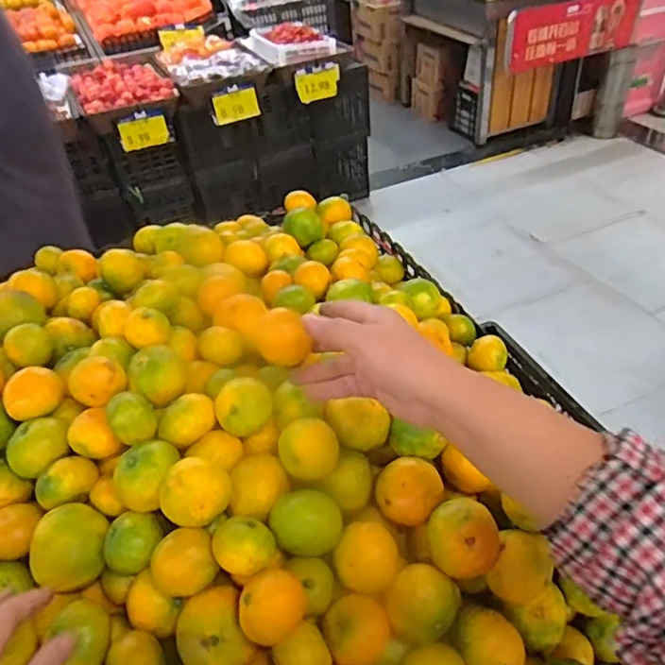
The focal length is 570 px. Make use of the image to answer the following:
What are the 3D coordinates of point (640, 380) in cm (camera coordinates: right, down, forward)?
(112.3, 17.4, 205.9)

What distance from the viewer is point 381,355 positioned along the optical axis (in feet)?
1.200

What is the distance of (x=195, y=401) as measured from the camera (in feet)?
1.601

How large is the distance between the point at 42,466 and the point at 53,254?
0.467 meters

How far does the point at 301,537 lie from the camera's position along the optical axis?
42.3cm

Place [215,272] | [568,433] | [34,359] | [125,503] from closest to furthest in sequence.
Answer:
[568,433], [125,503], [34,359], [215,272]

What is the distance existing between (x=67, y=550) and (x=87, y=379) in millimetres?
141

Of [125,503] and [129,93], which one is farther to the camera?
[129,93]

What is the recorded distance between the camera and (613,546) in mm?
288

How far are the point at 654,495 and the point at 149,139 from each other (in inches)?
109.95

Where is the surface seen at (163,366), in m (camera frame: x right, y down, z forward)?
(-0.156, 0.031, 0.524)

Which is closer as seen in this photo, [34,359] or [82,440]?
[82,440]

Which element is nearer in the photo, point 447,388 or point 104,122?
point 447,388

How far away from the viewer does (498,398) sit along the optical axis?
13.46 inches

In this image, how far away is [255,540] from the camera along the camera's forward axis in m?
0.411

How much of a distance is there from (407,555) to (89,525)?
0.265m

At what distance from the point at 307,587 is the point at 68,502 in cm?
21.5

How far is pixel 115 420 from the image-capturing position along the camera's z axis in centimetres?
46.9

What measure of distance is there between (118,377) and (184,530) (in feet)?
0.519

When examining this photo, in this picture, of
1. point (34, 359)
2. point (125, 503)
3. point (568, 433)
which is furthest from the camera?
point (34, 359)

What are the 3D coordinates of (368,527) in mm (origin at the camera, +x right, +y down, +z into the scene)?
(28, 152, 441)

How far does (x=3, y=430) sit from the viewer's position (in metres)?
0.524

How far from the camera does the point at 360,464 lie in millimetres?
473
